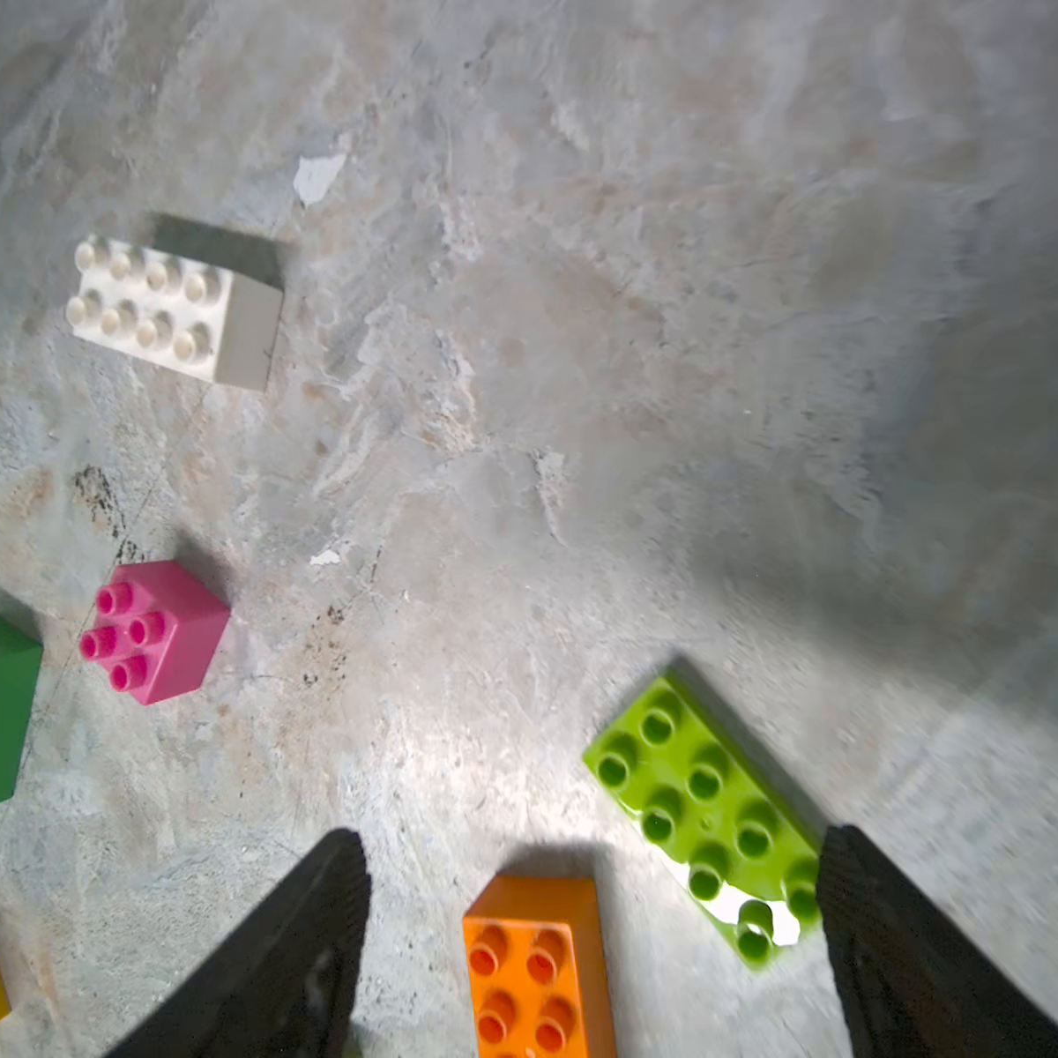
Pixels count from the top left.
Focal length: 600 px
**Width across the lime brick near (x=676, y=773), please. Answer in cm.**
3.2

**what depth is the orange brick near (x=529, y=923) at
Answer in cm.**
16.0

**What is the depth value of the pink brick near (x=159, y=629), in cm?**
19.3

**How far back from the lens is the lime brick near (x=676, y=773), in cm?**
15.5

